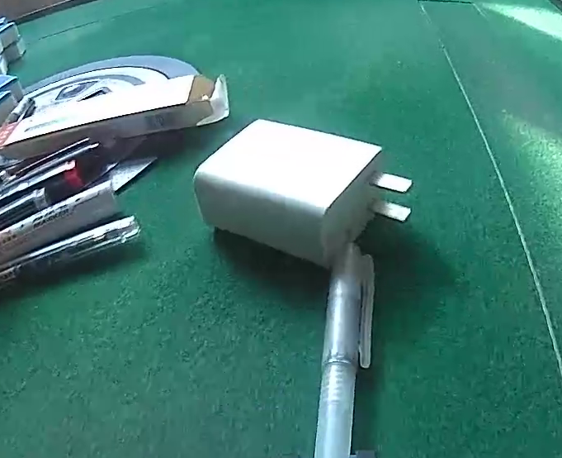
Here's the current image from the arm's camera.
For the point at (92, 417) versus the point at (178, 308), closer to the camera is the point at (92, 417).
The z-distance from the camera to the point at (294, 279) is 175 millimeters.
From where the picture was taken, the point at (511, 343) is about 143 millimeters away.
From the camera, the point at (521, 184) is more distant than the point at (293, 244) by 27 millimeters.
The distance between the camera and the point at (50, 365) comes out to 162 millimeters.
